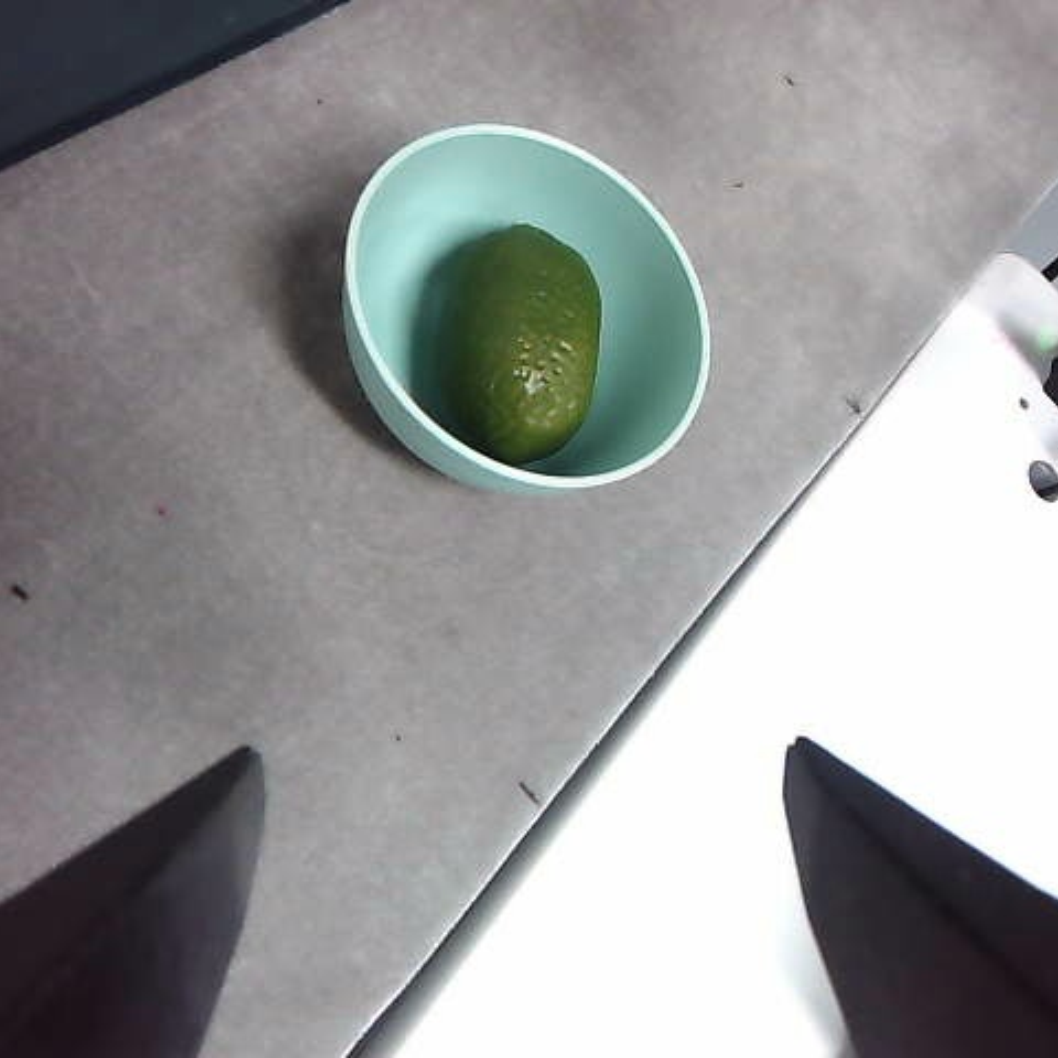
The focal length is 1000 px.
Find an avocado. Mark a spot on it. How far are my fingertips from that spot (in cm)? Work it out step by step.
Where the fingertips would meet: pixel (535, 770), depth ≈ 12.3 cm
Avocado: pixel (521, 340), depth ≈ 30.4 cm
Forward = object depth − fingertip depth = 30.4 − 12.3 = 18.1 cm
Right of the fingertips ≈ -0.3 cm
Down from the fingertips ≈ -8.7 cm
Straight-line distance = √(forward² + right² + down²) = √(18.1² + (-0.3)² + (-8.7)²) = 20.1 cm
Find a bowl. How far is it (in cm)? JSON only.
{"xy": [384, 265], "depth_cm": 32.6}
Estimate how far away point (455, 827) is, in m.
0.304
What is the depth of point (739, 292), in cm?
41.6
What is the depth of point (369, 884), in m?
0.290
